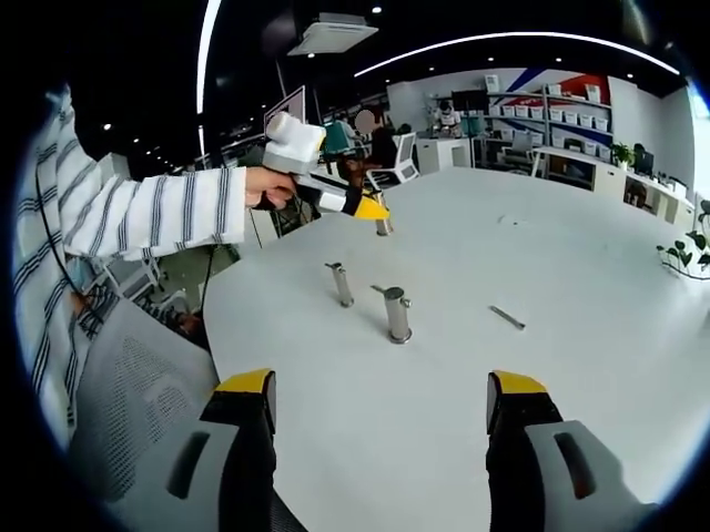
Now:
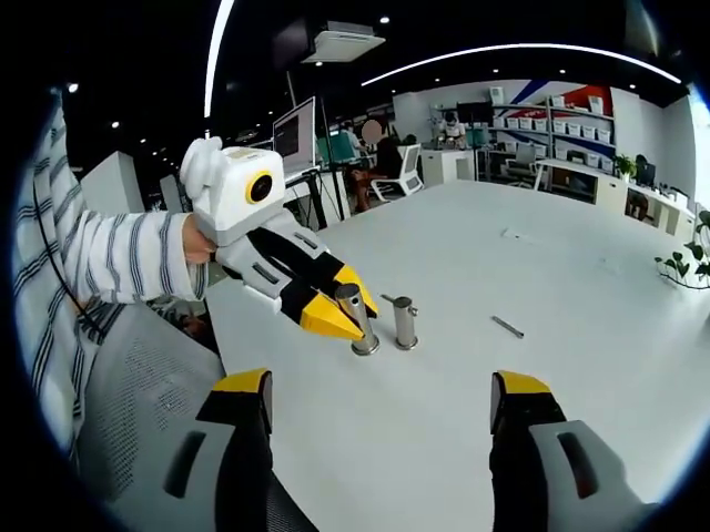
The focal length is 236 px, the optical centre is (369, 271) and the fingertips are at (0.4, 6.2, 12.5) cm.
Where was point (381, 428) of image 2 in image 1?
[375, 425]
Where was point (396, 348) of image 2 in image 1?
[389, 341]
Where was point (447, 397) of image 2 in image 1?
[443, 392]
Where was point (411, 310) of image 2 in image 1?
[403, 302]
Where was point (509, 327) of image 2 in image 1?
[509, 318]
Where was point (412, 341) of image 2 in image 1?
[406, 334]
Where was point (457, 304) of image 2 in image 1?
[453, 293]
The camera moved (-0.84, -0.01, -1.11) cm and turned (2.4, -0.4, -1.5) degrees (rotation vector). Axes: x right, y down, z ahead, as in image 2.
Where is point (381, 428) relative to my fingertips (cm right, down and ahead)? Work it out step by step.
Same point in image 1: (375, 425)
Lens distortion: too large to triangulate
Estimated depth ≈ 18.1 cm
Right of the camera ≈ 1.0 cm
Down from the camera ≈ 14.3 cm
Offset = (right, down, depth) − fingertips = (1.0, 14.3, 18.1) − (0.4, 6.2, 12.5) = (0.6, 8.1, 5.6) cm
Is that point where the fingertips would close? no
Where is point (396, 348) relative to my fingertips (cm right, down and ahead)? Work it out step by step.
Same point in image 1: (389, 341)
Lens distortion: small
With the camera's turn undone = (389, 341) rotated by (-2.4, 0.4, 1.5) degrees = (389, 352)
Parallax in x = 389 − 396 = -7 px, too small to triangulate
Estimated depth ≈ 26.6 cm
Right of the camera ≈ 3.1 cm
Down from the camera ≈ 9.0 cm
Offset = (right, down, depth) − fingertips = (3.1, 9.0, 26.6) − (0.4, 6.2, 12.5) = (2.7, 2.8, 14.1) cm
Is that point where the fingertips would close? no
